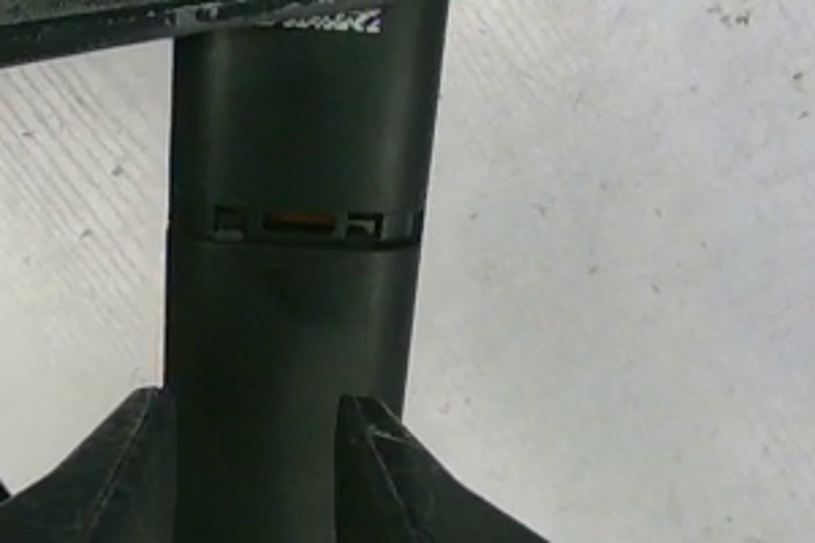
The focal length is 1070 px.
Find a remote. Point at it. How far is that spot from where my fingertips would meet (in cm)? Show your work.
Where the fingertips would meet: pixel (250, 416), depth ≈ 14.9 cm
Remote: pixel (300, 123), depth ≈ 15.5 cm
Forward = object depth - fingertip depth = 15.5 - 14.9 = 0.6 cm
Right of the fingertips ≈ 0.7 cm
Down from the fingertips ≈ -4.2 cm
Total distance = √(forward² + right² + down²) = √(0.6² + 0.7² + (-4.2)²) = 4.3 cm
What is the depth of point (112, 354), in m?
0.336
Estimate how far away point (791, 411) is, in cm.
33.0
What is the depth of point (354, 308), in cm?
16.4
